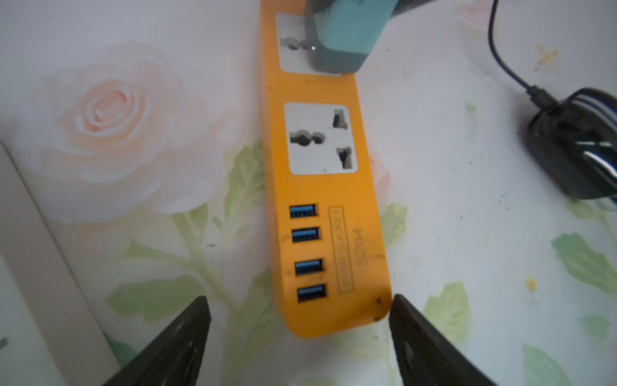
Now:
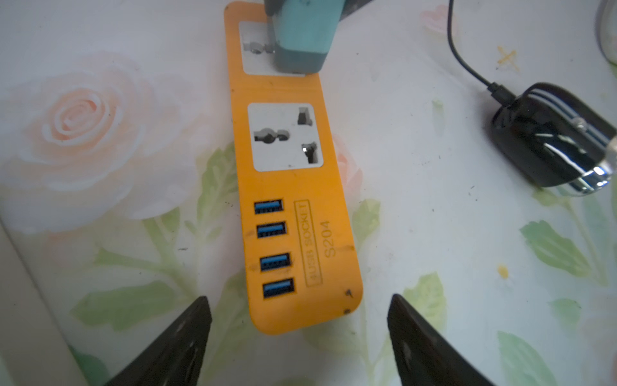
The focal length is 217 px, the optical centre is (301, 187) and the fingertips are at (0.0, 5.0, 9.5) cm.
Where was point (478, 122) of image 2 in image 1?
[513, 126]
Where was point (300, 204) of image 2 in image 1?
[334, 210]
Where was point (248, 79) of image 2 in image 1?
[284, 77]
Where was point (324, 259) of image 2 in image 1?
[356, 267]
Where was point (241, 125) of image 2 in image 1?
[277, 125]
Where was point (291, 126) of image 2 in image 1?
[327, 128]
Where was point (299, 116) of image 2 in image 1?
[335, 119]
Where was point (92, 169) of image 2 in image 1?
[123, 162]
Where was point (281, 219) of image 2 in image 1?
[316, 224]
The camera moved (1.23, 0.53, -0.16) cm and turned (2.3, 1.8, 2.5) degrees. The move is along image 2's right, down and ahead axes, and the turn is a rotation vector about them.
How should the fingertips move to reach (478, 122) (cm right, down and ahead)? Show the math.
In image 1: (513, 126)
Lens distortion: small, but non-square pixels can throw off triangulation
Depth by eye ≈ 16.9 cm
Right of the camera ≈ 13.8 cm
Down from the camera ≈ -4.7 cm
From the fingertips = (right, down, depth) - fingertips = (13.8, -4.7, 16.9) - (0.0, 5.0, 9.5) = (13.8, -9.7, 7.4) cm
Between the fingers? no
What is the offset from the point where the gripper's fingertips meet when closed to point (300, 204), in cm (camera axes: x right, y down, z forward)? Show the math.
In image 1: (334, 210)
Lens distortion: small
Without the rotation = (334, 210) rotated by (-2.3, -1.8, -2.5) degrees = (328, 217)
Shift in x = 328 - 300 = 28 px
Pixels from centre = 328 - 301 = 27 px
Depth = (focal length × move right - pixels from centre × move ahead) / shift = (217 × 1.23 - 27 × (-0.16)) / 28 = (266.91 - (-4.32)) / 28 = 271.23 / 28 = 9.7 cm
Right of the camera = (x - centre x) × depth / focal length = (300 - 301) × 9.7 / 217 = 0.0 cm
Down from the camera = (y - centre y) × depth / focal length = (204 - 187) × 9.7 / 217 = 0.8 cm
From the fingertips = (right, down, depth) - fingertips = (0.0, 0.8, 9.7) - (0.0, 5.0, 9.5) = (0.0, -4.2, 0.2) cm
Between the fingers? no
